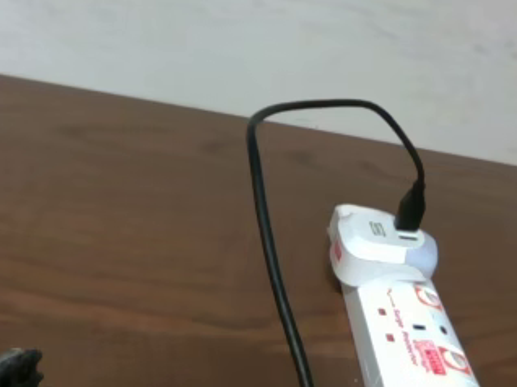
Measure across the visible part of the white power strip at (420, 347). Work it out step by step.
True size ≈ 6.4 cm
Edge pixels: (362, 364), (456, 337)
Size in pixels = sqrt((456 - 362)^2 + (364 - 337)^2) = 98 px
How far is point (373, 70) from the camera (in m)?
0.60
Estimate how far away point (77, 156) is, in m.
0.47
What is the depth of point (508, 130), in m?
0.65
